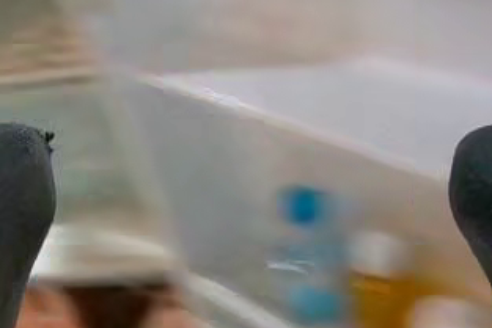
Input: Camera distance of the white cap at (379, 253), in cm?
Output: 45.1 centimeters
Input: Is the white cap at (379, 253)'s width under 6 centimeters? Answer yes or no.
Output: yes
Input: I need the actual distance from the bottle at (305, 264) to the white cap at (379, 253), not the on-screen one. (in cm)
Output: 6.7 centimeters
